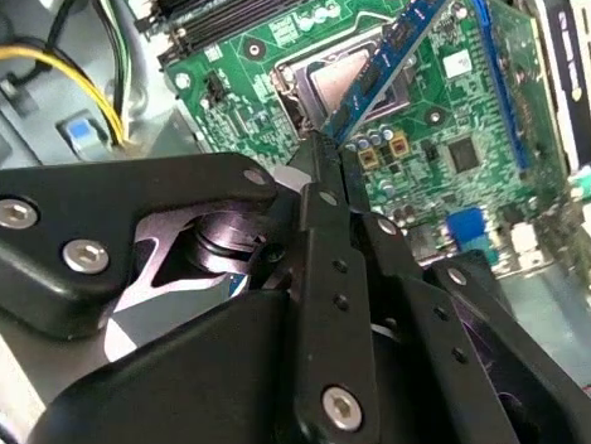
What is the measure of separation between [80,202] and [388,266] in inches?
2.56

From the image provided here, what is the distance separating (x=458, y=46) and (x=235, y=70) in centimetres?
11.8

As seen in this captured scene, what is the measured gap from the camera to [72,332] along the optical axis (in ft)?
0.23

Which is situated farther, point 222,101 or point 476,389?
point 222,101

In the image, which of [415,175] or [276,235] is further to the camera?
[415,175]

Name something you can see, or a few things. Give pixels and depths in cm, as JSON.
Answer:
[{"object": "ram", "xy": [410, 30], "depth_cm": 16.4}]

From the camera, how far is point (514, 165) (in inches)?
11.57

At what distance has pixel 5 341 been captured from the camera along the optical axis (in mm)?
68

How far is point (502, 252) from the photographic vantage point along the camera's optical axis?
0.969 feet

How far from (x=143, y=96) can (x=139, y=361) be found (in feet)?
0.81

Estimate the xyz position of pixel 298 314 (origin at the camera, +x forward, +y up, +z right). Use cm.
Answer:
(7.8, -1.4, 0.0)

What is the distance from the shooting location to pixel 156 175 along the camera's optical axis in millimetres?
97

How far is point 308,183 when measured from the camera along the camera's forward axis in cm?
12.7

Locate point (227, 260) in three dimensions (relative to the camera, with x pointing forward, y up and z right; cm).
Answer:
(11.3, -0.9, -1.5)

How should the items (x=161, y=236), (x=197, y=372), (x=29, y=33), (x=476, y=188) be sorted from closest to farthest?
(x=197, y=372), (x=161, y=236), (x=29, y=33), (x=476, y=188)

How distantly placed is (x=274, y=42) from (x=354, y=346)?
0.702 ft

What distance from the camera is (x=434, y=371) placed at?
8.0 centimetres

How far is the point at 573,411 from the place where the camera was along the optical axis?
9.2 centimetres
